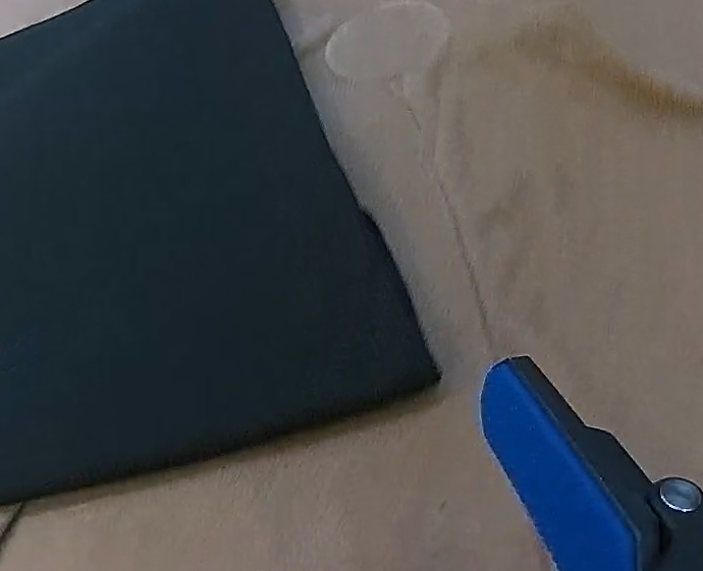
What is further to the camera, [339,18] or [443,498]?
[339,18]

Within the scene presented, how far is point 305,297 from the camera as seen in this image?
9.19 inches

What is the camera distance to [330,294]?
0.759ft

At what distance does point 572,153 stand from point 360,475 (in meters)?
0.139

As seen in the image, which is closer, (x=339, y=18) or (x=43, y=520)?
(x=43, y=520)

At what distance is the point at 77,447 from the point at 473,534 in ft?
0.482

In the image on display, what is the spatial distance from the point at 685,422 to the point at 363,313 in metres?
0.116

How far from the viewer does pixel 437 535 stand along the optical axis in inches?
7.43

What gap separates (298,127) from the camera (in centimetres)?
27.4

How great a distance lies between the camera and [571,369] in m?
0.200

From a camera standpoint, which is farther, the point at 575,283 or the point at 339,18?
the point at 339,18

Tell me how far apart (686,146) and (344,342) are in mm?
148

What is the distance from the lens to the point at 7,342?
0.261m

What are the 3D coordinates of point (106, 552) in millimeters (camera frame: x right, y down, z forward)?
(-83, 101, 210)

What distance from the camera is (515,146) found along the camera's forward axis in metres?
0.244

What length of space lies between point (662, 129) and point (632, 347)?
8.8 centimetres

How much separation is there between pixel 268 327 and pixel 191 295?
0.037 metres

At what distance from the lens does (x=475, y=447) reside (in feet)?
0.653

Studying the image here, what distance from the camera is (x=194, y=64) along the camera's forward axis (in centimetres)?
31.1

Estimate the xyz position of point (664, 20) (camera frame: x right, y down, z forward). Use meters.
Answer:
(0.146, -0.108, 0.247)

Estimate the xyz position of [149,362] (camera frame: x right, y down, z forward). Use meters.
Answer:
(-0.076, 0.031, 0.237)
